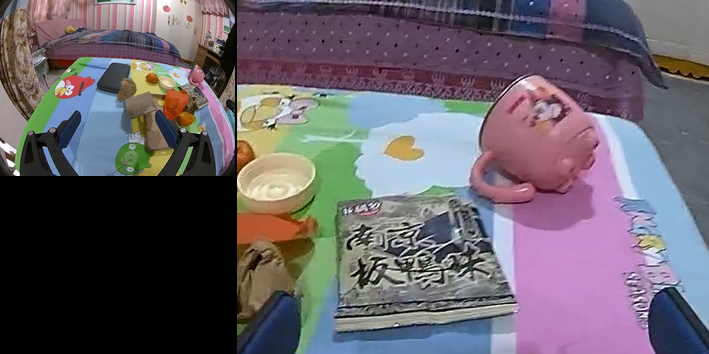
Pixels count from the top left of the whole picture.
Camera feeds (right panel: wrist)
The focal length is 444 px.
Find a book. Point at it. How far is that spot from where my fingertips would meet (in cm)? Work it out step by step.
Where the fingertips would meet: pixel (475, 286), depth ≈ 12.9 cm
Book: pixel (419, 259), depth ≈ 25.3 cm
Ahead = object depth - fingertip depth = 25.3 - 12.9 = 12.4 cm
Right of the fingertips ≈ -3.1 cm
Down from the fingertips ≈ 1.9 cm
Total distance = sqrt(ahead^2 + right^2 + down^2) = sqrt(12.4^2 + (-3.1)^2 + 1.9^2) = 12.9 cm
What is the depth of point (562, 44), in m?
1.015
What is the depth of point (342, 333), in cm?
21.8
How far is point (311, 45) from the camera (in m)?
1.085
